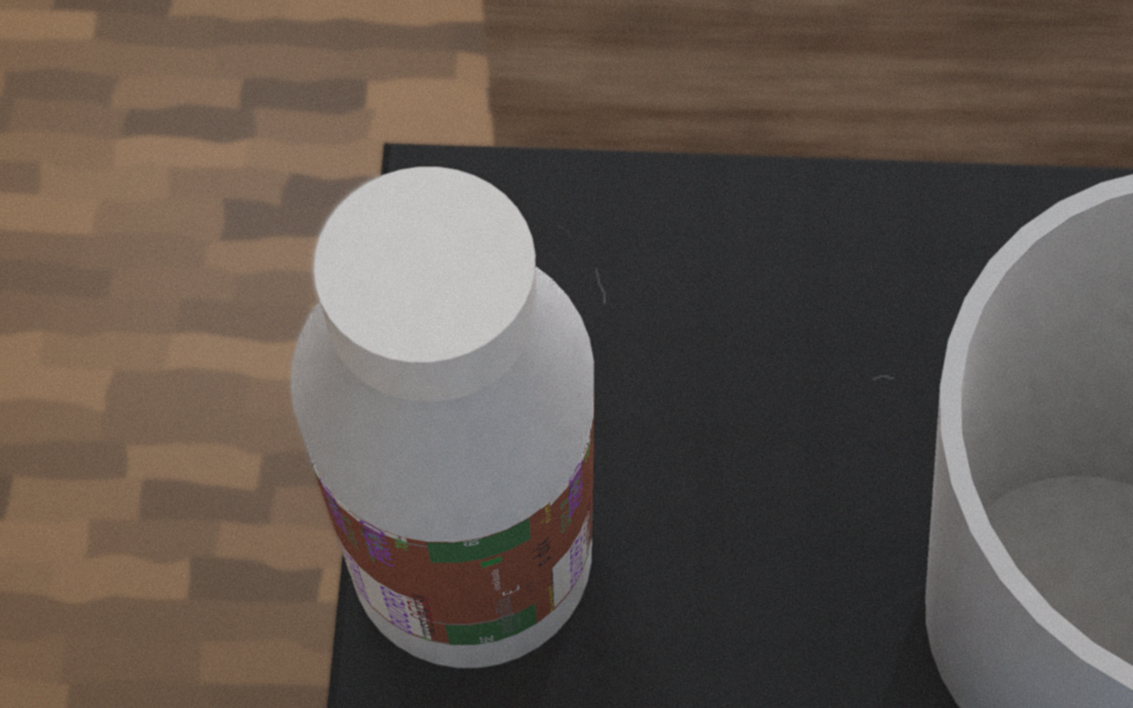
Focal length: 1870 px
I need to know if pixel (1028,540) is closer than 700mm to the camera. Yes or no? Answer: yes
Find the depth of the bottle at (449,418). Answer in millimetres. Answer: about 264mm
Range to pixel (425,632), in millimetres? Answer: about 332mm
quick q: pixel (293,440) farther from cam than pixel (970,388)? Yes or no? Answer: yes
Where along the depth axis is pixel (459,326), counting from the camera, in millimetres? Answer: about 250mm
Which sits further from the lens, pixel (168,374) or pixel (1055,629)? Answer: pixel (168,374)
